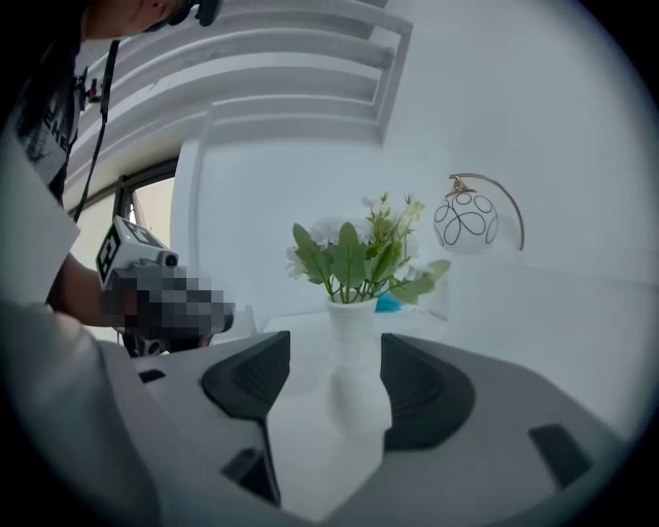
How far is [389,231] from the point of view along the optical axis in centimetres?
15.2

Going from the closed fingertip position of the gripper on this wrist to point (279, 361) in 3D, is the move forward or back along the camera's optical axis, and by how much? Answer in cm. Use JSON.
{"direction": "back", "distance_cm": 2.4}

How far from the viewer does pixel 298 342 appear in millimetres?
422

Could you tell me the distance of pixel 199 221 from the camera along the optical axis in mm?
554

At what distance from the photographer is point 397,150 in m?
0.594

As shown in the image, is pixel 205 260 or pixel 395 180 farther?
pixel 395 180

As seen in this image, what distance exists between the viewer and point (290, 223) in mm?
633

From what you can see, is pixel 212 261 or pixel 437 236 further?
pixel 212 261

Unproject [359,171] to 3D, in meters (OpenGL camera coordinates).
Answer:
(0.135, 0.432, -0.691)

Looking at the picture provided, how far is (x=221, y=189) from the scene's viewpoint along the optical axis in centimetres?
57.0

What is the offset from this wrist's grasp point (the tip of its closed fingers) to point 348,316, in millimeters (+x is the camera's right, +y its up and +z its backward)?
(25, -9, -58)

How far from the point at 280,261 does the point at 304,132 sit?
25.39 inches

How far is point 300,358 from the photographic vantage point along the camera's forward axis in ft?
1.127

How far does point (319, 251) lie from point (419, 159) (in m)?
0.594

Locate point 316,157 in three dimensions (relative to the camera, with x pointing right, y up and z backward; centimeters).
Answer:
(-7.2, 47.8, -65.1)

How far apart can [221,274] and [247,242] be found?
0.585 feet

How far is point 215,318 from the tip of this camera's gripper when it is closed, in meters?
0.096

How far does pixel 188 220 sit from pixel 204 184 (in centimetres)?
18.3

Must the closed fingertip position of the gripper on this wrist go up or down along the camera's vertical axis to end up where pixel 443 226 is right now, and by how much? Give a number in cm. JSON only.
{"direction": "up", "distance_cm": 11.7}

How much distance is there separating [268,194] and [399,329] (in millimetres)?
720

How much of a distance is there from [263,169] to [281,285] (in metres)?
0.522

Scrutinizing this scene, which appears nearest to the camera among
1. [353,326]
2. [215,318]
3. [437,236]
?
[215,318]

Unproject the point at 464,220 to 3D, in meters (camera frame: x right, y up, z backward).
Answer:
(0.230, 0.068, -0.218)

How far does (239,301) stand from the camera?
1.950 ft

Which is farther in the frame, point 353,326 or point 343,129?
point 343,129

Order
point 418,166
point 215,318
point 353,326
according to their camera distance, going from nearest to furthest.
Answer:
point 215,318, point 353,326, point 418,166

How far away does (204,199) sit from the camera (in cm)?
55.5
